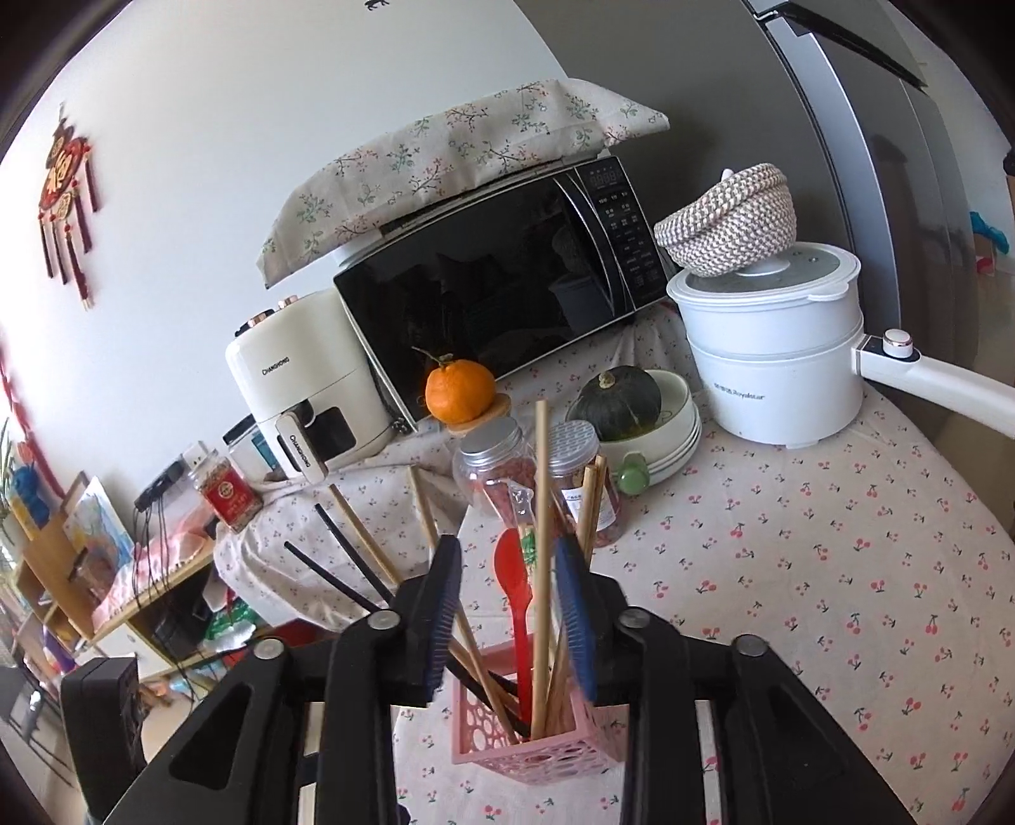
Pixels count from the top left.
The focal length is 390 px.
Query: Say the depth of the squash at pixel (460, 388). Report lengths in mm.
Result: 426 mm.
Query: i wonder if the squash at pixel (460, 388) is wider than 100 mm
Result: No.
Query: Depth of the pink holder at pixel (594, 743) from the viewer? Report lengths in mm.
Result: 167 mm.
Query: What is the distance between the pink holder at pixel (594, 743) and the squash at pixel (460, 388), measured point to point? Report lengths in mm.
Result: 360 mm.
